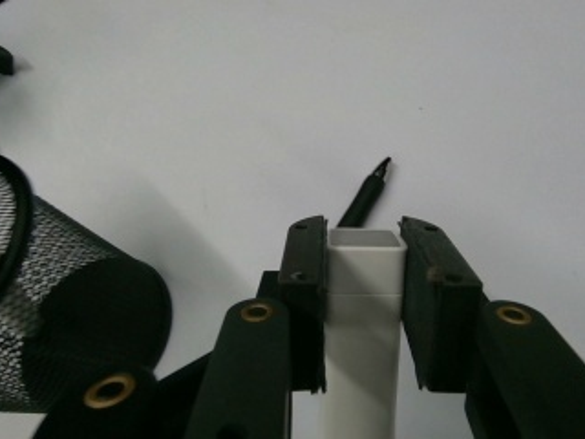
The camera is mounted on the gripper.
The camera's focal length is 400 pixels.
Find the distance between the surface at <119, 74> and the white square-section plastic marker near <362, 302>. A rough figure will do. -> I get 31 cm.
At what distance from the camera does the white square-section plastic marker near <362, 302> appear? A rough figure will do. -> About 10 cm.
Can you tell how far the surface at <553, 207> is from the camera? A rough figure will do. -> Approximately 19 cm.
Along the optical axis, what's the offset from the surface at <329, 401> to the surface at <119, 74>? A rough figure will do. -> 23 cm, approximately.
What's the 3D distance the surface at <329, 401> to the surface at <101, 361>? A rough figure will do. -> roughly 13 cm
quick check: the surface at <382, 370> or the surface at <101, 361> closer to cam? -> Should be the surface at <382, 370>.
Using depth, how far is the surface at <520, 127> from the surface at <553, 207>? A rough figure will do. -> Close to 5 cm.
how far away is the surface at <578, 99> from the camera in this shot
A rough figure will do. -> I'd say 21 cm.
